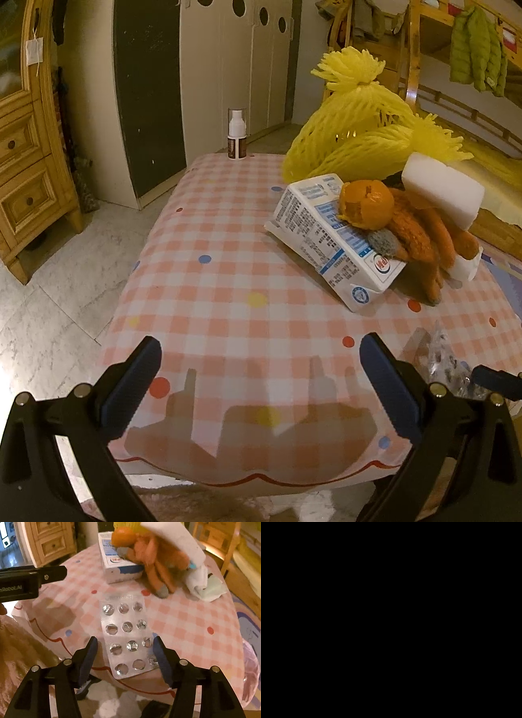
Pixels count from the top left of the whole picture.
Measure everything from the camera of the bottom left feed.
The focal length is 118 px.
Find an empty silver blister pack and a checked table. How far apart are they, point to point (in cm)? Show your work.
Empty silver blister pack: pixel (127, 633), depth ≈ 12.9 cm
Checked table: pixel (189, 621), depth ≈ 14.6 cm
Offset in the image plane ≈ 8.8 cm
Depth offset = 14.6 - 12.9 = 1.7 cm
Total distance = sqrt(offset in the image plane^2 + depth offset^2) = sqrt(8.8^2 + 1.7^2) = 9.0 cm
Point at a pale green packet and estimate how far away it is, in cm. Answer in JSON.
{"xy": [211, 587], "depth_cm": 17.8}
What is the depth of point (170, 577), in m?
0.169
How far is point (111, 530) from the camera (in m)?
1.005
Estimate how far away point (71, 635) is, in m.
0.132
